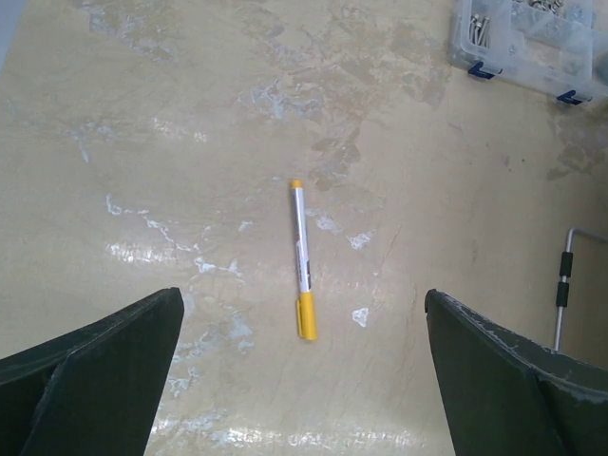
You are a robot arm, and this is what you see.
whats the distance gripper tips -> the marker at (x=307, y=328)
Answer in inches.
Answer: 8.4 in
